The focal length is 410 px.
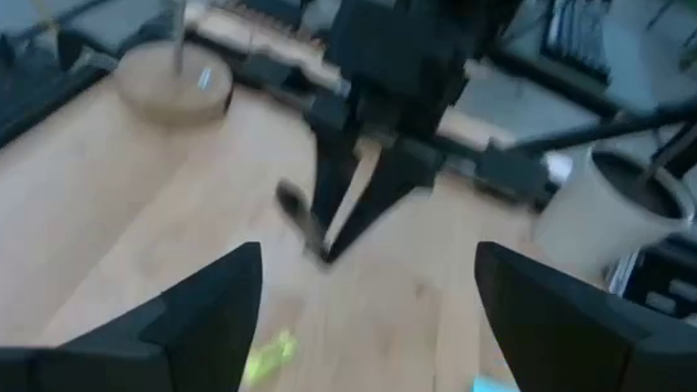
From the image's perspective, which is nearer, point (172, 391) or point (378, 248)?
point (172, 391)

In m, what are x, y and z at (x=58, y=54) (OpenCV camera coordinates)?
(-0.386, -0.188, 0.528)

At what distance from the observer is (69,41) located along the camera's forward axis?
1.696 ft

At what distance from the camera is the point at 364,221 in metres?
0.23

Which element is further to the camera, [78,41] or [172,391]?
[78,41]

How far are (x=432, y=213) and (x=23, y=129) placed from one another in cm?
48.3

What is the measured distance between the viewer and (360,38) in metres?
0.17

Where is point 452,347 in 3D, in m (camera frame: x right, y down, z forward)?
(0.105, 0.154, 0.424)

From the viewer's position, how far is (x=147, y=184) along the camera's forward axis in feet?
1.43

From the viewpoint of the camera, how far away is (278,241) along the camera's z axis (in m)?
0.44

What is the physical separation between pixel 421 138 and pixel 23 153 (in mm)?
417

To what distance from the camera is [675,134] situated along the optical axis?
0.49m

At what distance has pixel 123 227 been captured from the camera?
1.291 feet

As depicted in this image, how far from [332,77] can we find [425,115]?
0.50 meters

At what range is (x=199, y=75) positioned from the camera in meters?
0.53

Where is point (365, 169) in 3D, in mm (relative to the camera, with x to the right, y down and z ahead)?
(23, -37, 569)

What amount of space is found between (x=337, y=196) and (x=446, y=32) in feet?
0.36

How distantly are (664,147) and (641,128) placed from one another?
3.4cm

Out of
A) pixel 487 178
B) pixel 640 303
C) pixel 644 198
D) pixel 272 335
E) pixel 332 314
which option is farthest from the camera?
pixel 640 303

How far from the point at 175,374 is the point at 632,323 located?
0.231 feet

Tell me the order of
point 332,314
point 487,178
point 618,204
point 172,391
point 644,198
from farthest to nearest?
point 644,198, point 618,204, point 332,314, point 487,178, point 172,391

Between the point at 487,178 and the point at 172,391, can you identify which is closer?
the point at 172,391

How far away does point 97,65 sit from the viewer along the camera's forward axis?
0.51 m
